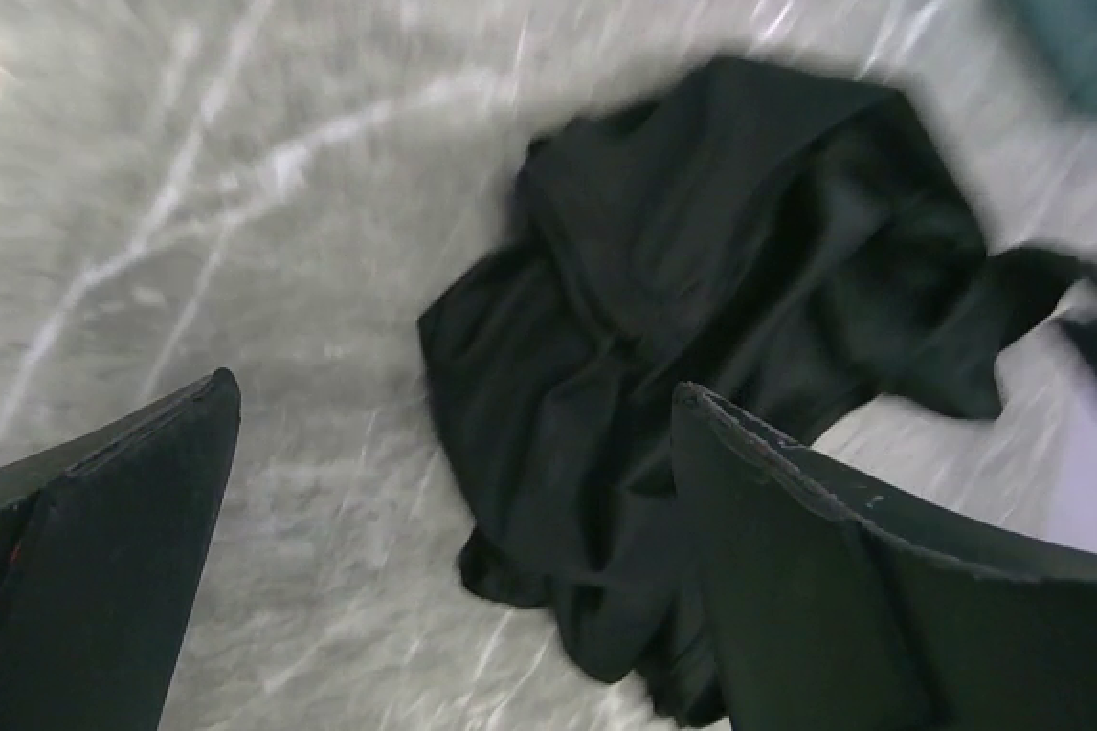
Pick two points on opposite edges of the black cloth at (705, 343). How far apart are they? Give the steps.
Physical size ~ 26.8 cm
Edges: (477, 592), (915, 115)
Size in pixels = sqrt((915 - 477)**2 + (592 - 115)**2) = 648 px
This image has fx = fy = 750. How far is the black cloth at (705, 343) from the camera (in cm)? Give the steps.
Distance = focal length * physical size / size in pixels = 750 * 26.8 / 648 = 31.0 cm
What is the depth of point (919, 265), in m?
0.386
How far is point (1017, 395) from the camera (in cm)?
57.0
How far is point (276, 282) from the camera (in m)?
0.233
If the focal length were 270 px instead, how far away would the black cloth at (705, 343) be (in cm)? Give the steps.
Distance = focal length * physical size / size in pixels = 270 * 26.8 / 648 = 11.2 cm
